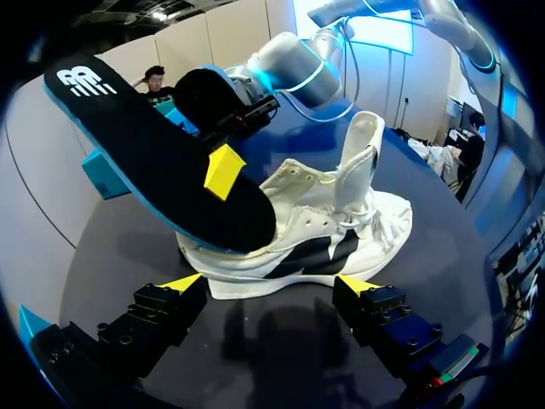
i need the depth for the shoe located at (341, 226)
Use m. ~0.158 m.
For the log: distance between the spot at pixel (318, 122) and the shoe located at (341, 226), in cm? ~47.5 cm.
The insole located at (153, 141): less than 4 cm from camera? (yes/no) No.
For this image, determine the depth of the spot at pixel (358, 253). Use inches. ~6.7 in.
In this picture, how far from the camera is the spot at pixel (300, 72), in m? ~0.206 m.
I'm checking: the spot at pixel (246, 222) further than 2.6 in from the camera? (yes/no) Yes.
